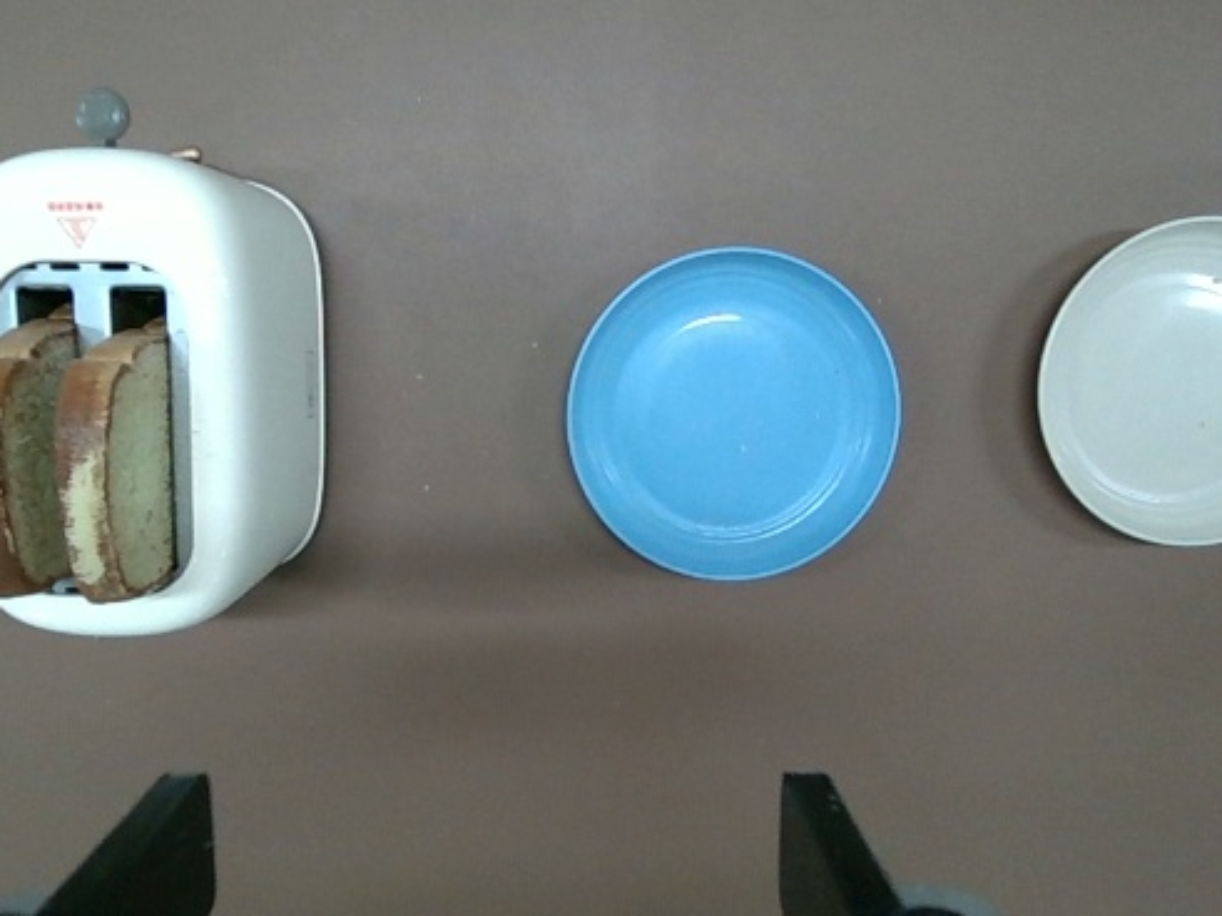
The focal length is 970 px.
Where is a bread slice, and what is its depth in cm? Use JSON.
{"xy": [113, 429], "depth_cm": 36.9}
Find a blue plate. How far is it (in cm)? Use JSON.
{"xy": [732, 392], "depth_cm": 59.1}
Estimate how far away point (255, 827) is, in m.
0.63
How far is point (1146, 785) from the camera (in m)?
0.63
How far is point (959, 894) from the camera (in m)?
0.64
